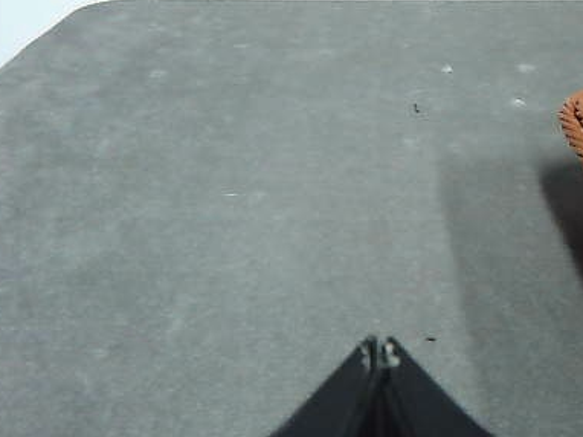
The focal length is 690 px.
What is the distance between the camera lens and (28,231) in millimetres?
394

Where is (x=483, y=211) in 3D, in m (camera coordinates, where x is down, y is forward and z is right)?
(-0.004, 0.382, 0.108)

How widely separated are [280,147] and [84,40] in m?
0.29

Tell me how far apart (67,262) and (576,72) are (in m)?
0.41

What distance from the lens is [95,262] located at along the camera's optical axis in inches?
14.36

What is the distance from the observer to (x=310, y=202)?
15.78 inches

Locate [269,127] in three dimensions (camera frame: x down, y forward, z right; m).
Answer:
(-0.063, 0.485, -0.015)

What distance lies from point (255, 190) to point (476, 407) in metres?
0.20

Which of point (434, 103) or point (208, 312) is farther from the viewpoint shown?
point (434, 103)

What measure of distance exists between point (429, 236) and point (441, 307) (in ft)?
0.19

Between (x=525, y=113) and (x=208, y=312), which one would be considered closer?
(x=208, y=312)

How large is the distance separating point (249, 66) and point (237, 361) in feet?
1.12

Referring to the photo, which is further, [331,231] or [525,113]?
[525,113]

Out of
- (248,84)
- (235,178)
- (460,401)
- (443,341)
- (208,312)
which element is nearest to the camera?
(460,401)

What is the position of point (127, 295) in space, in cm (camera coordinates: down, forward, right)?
(3.7, 34.1, -7.7)

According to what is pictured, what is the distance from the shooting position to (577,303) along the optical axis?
0.31m

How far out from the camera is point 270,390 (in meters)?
0.28

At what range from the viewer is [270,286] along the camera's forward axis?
33.9cm

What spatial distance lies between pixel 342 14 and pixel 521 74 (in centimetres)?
22.3

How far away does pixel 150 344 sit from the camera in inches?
12.24

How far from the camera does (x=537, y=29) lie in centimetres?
63.4

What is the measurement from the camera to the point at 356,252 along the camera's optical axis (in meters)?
0.36

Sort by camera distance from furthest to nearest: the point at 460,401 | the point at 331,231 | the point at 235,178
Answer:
the point at 235,178 > the point at 331,231 > the point at 460,401
